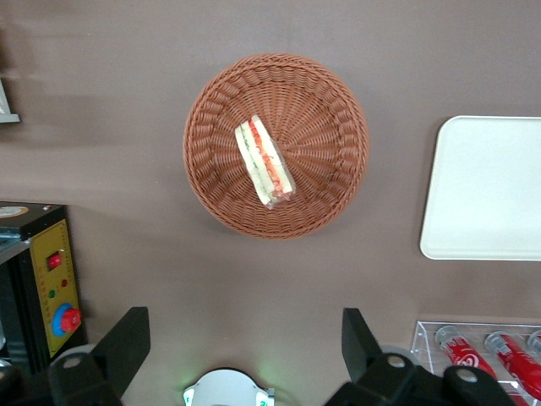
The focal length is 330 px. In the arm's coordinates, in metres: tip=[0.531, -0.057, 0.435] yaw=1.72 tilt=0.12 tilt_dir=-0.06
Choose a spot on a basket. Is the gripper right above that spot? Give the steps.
Basket: pixel (338, 194)
Going straight down, the gripper lands at: (268, 181)
Offset right in the picture ≈ 0.115 m
Offset up in the picture ≈ -0.038 m
Picture right, in the arm's axes = (cos(yaw), sin(yaw)) = (cos(1.72), sin(1.72)) = (-0.149, 0.989)
Picture up, in the arm's axes = (-sin(yaw), cos(yaw)) = (-0.989, -0.149)
Move = offset right × picture right + offset up × picture up = 0.115 × (-0.149, 0.989) + (-0.038) × (-0.989, -0.149) = (0.020, 0.119) m
Target = tip + move = (0.531, -0.057) + (0.020, 0.119) = (0.551, 0.062) m
Distance to move = √(0.020² + 0.119²) = 0.121 m
Lined up (within 0.02 m)? 0.121 ≥ 0.02, so no
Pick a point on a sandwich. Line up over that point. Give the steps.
Sandwich: pixel (265, 161)
Going straight down, the gripper lands at: (268, 181)
Offset right in the picture ≈ -0.004 m
Offset up in the picture ≈ 0.025 m
Picture right, in the arm's axes = (cos(yaw), sin(yaw)) = (cos(1.72), sin(1.72)) = (-0.149, 0.989)
Picture up, in the arm's axes = (-sin(yaw), cos(yaw)) = (-0.989, -0.149)
Move = offset right × picture right + offset up × picture up = -0.004 × (-0.149, 0.989) + 0.025 × (-0.989, -0.149) = (-0.024, -0.008) m
Target = tip + move = (0.531, -0.057) + (-0.024, -0.008) = (0.507, -0.065) m
Distance to move = √((-0.024)² + (-0.008)²) = 0.025 m
Lined up before the move (within 0.02 m)? 0.025 ≥ 0.02, so no
